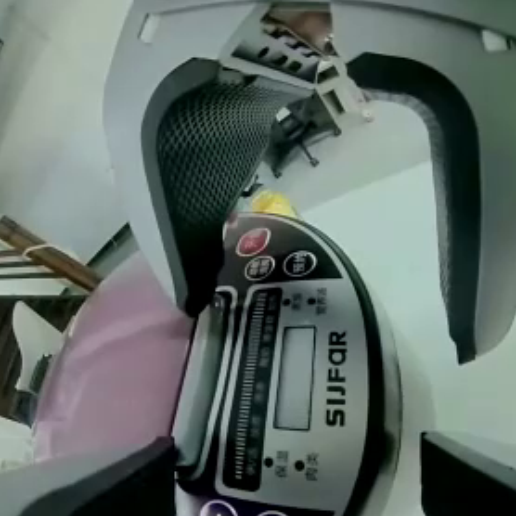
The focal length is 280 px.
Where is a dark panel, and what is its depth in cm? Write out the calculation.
Location: (292, 390)
Endpoints: (291, 430), (300, 326)
Span in pixels = √((300 - 291)² + (430 - 326)²) = 104 px
Actual span ≈ 3.9 cm
Distance = focal length · actual span / span in pixels = 280 · 3.9 / 104 = 10.5 cm
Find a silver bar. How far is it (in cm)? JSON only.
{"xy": [195, 403], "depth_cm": 10.6}
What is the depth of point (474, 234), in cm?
7.7
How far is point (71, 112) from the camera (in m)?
2.06
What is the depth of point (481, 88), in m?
0.05
